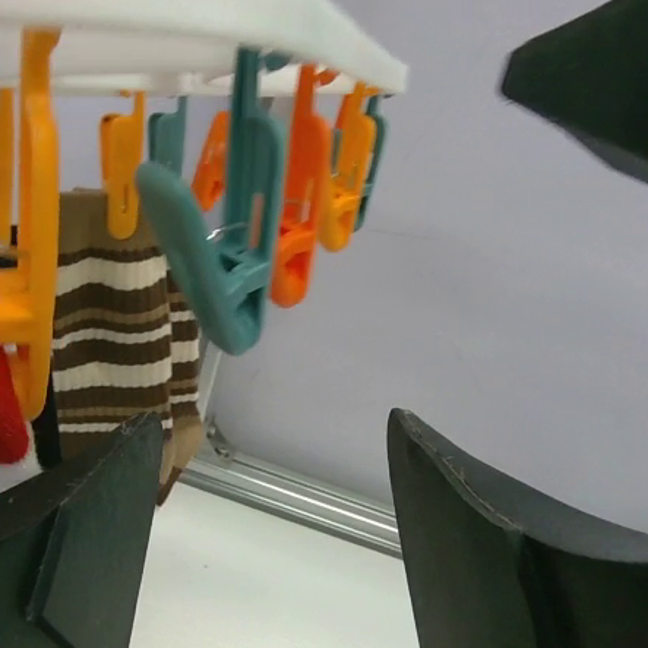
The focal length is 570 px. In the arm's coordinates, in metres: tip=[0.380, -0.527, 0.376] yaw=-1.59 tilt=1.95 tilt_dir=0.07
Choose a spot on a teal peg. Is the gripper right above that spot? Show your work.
Teal peg: at (218, 269)
Where the gripper would land: below the picture
Gap right in the picture: about -0.021 m
Gap up in the picture: about -0.015 m (measured in the arm's xy plane; from this camera angle, the point appears above the landing spot)
Picture right, in the arm's axes = (cos(yaw), sin(yaw)) = (cos(-1.59), sin(-1.59)) = (-0.019, -1.000)
Picture up, in the arm's axes = (-sin(yaw), cos(yaw)) = (1.000, -0.019)
Move = gap right * picture right + gap up * picture up = -0.021 * (-0.019, -1.000) + (-0.015) * (1.000, -0.019) = (-0.015, 0.021) m
Goal = tip + move = (0.380, -0.527) + (-0.015, 0.021) = (0.365, -0.506) m
Distance to move = sqrt((-0.015)^2 + 0.021^2) = 0.026 m
Lined up (within 0.02 m)? 0.026 >= 0.02, so no
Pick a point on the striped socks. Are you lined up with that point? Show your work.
Striped socks: at (116, 329)
Where the gripper would land: below the picture
Gap right in the picture: about -0.074 m
Gap up in the picture: about 0.155 m
Picture right, in the arm's axes = (cos(yaw), sin(yaw)) = (cos(-1.59), sin(-1.59)) = (-0.019, -1.000)
Picture up, in the arm's axes = (-sin(yaw), cos(yaw)) = (1.000, -0.019)
Move = gap right * picture right + gap up * picture up = -0.074 * (-0.019, -1.000) + 0.155 * (1.000, -0.019) = (0.156, 0.071) m
Goal = tip + move = (0.380, -0.527) + (0.156, 0.071) = (0.536, -0.456) m
Distance to move = sqrt(0.156^2 + 0.071^2) = 0.171 m
Lined up (within 0.02 m)? 0.171 >= 0.02, so no
